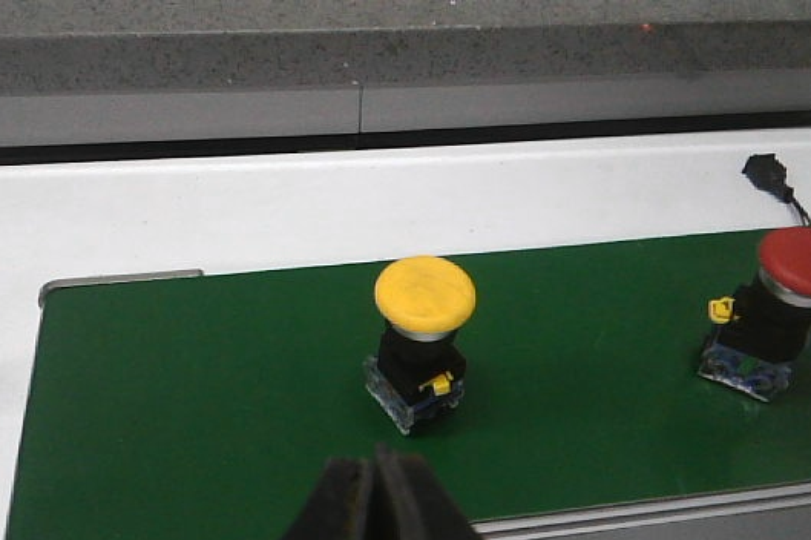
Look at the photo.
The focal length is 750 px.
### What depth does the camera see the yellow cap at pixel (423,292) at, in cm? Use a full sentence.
In this image, the depth of the yellow cap at pixel (423,292) is roughly 27.7 cm.

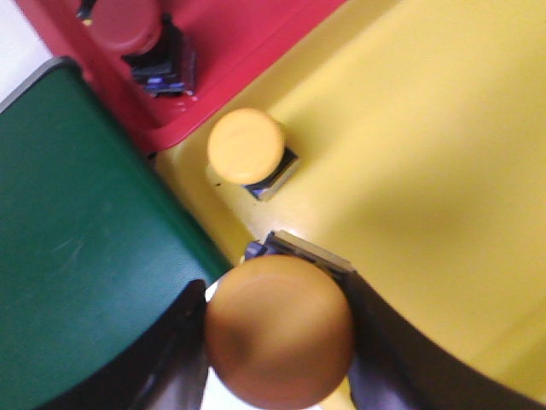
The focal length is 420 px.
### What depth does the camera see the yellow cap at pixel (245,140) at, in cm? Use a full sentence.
In this image, the depth of the yellow cap at pixel (245,140) is roughly 21.0 cm.

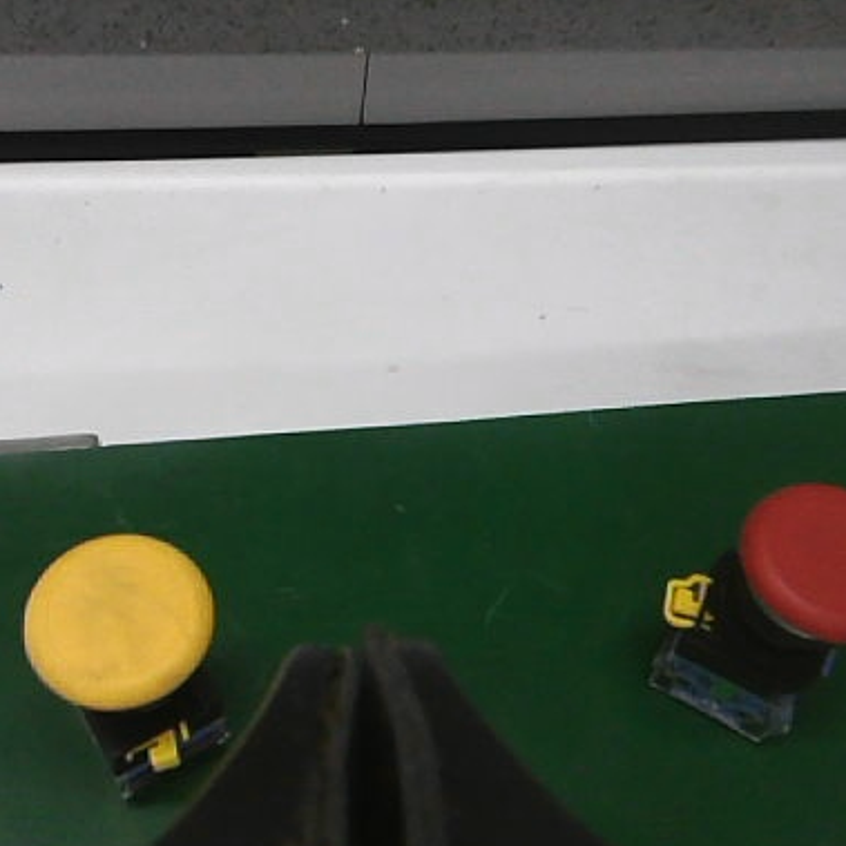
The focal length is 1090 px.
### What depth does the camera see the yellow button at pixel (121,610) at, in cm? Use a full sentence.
In this image, the depth of the yellow button at pixel (121,610) is roughly 23.7 cm.

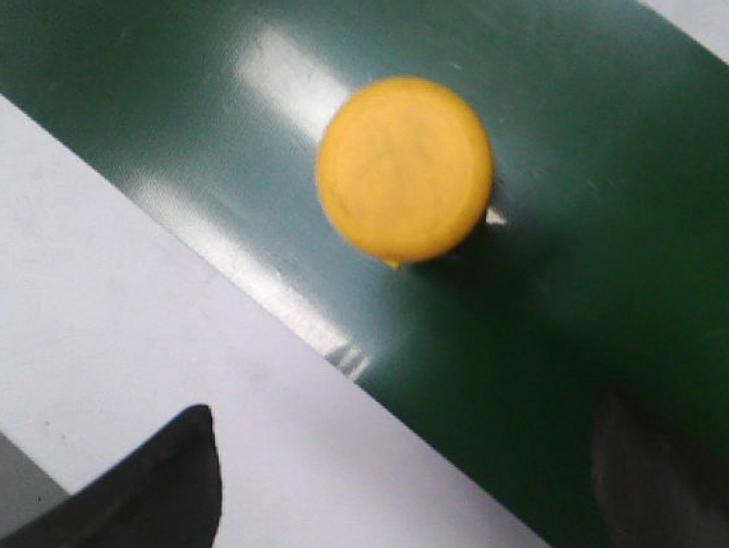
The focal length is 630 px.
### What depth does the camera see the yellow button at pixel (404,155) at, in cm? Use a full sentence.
In this image, the depth of the yellow button at pixel (404,155) is roughly 10.3 cm.

